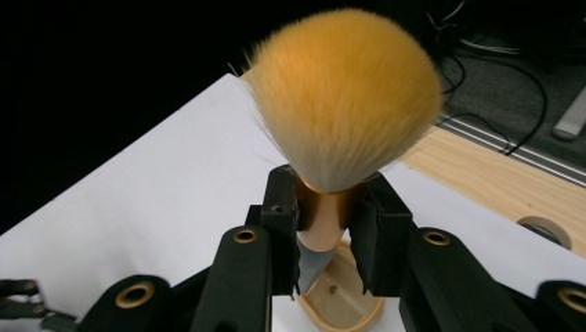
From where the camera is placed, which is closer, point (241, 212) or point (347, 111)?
point (347, 111)

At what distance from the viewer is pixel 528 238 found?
0.984 ft

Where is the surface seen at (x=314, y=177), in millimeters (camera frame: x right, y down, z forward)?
(5, 3, 75)

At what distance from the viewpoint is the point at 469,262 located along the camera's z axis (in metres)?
0.061

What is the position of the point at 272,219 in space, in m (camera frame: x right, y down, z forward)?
(-0.005, 0.013, 0.075)

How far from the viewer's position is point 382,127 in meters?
0.062

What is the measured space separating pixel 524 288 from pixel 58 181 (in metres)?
0.775

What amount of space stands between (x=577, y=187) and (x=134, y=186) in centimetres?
58.4

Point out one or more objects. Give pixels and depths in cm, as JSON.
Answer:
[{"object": "cup", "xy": [342, 299], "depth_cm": 29.5}]

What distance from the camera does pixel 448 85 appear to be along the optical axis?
4.883ft

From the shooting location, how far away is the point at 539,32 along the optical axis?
4.619ft

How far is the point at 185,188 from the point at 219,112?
6.05 inches

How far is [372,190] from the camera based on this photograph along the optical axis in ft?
0.276

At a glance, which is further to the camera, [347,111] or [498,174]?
[498,174]

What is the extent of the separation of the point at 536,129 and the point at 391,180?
124.9 cm

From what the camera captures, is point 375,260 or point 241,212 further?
point 241,212

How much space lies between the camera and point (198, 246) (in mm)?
375

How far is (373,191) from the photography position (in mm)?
84
